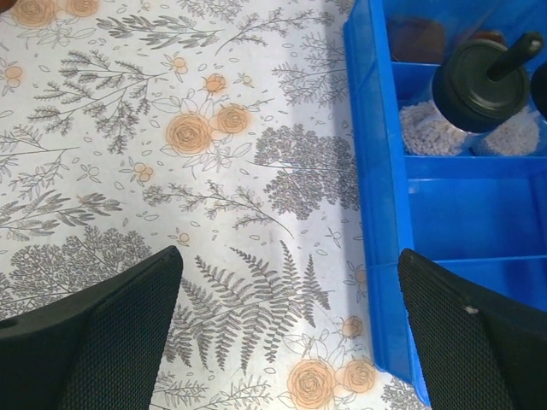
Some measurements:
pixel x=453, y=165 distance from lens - 304 mm
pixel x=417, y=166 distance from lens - 304 mm
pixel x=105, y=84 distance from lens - 335 mm
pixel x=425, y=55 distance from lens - 307 mm
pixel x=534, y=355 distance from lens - 62 mm
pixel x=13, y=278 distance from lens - 292 mm
